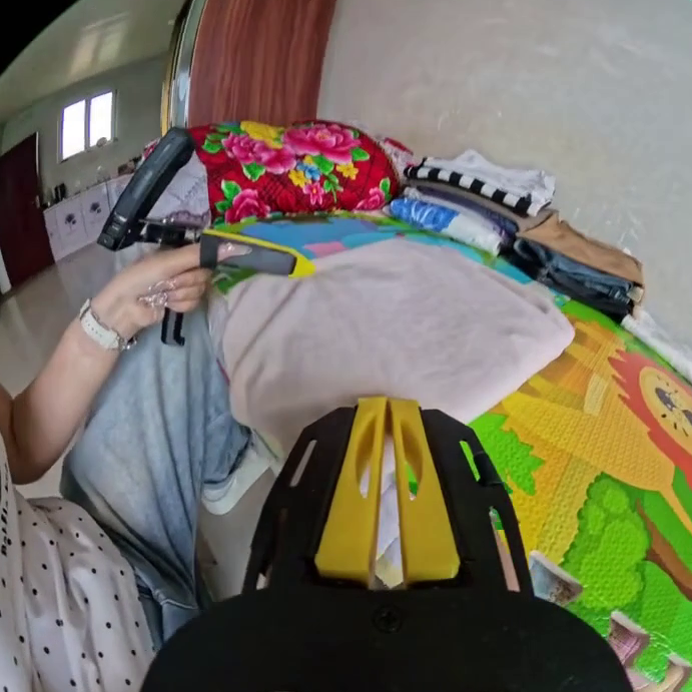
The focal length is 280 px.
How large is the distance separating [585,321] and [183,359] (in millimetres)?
794

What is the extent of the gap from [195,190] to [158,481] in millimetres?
726

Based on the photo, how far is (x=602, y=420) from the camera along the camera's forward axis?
0.240 metres

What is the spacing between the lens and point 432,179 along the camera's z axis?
0.838m

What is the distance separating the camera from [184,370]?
43.6cm

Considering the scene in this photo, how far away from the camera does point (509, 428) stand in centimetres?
23.8

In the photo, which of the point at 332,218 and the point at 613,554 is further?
the point at 332,218

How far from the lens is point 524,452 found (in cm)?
21.3

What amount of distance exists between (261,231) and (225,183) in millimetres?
218

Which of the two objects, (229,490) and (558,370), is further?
(229,490)

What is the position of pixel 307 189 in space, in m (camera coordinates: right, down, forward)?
(-0.137, -0.521, 0.887)

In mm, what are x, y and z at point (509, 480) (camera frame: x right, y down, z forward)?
(136, 109, 190)

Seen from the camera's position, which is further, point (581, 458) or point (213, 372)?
point (213, 372)

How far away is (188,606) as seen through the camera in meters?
0.244

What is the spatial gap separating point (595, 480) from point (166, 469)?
0.551m

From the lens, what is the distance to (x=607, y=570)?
0.105 m

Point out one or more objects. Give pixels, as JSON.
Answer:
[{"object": "pants", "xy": [385, 323]}]

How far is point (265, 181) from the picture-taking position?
80.2 centimetres
